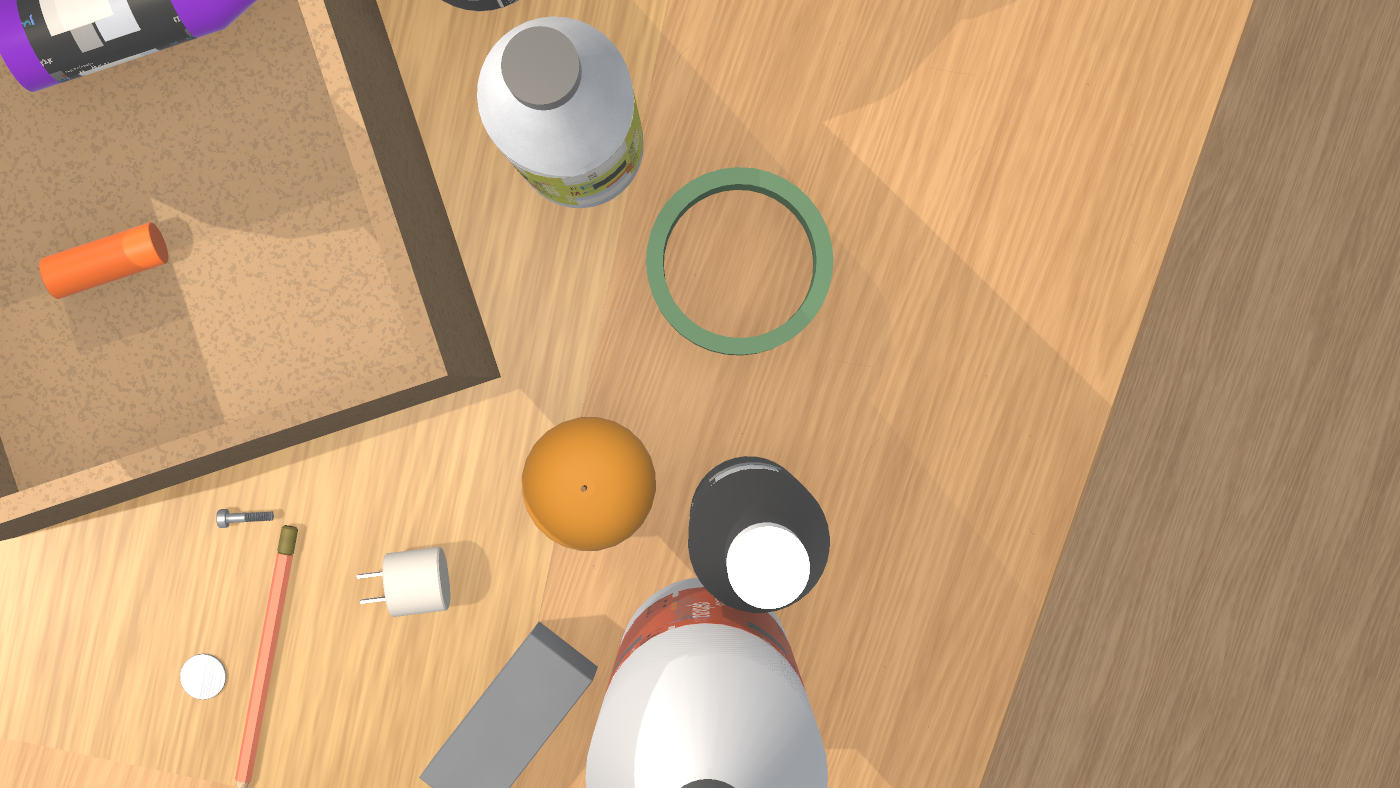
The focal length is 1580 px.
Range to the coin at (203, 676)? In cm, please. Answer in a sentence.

From the viewpoint of this photo, the coin at (203, 676) is 80.2 cm away.

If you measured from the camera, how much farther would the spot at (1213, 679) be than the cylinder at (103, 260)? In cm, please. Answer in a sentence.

The difference in camera distance, the spot at (1213, 679) minus the cylinder at (103, 260), is 79.4 cm.

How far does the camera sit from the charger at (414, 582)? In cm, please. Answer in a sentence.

From the look of it, the charger at (414, 582) is 77.6 cm from the camera.

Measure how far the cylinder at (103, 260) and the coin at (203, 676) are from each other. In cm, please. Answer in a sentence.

The Euclidean distance from the cylinder at (103, 260) to the coin at (203, 676) measures 21.5 cm.

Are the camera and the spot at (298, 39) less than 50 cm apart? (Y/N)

N

